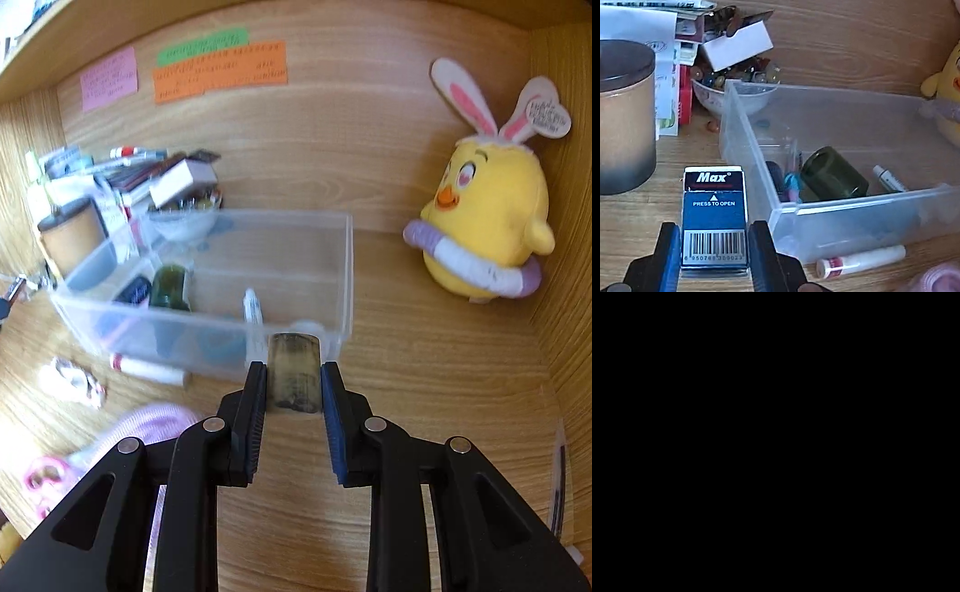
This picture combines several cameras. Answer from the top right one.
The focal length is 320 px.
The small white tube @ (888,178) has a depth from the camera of 31.8 centimeters.
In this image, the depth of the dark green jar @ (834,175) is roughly 27.0 centimeters.
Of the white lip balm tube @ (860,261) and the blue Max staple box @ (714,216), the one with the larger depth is the white lip balm tube.
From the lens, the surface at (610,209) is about 22.8 centimeters away.
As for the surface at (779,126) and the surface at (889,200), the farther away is the surface at (779,126).
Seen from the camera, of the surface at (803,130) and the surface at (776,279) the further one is the surface at (803,130).
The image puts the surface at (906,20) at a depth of 43.2 centimeters.
